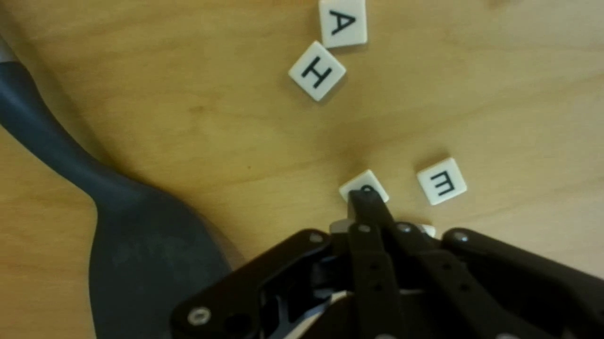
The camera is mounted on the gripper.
### Point to a tile.
(344, 22)

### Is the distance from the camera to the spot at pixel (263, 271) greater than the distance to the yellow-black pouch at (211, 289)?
Yellow-black pouch not found.

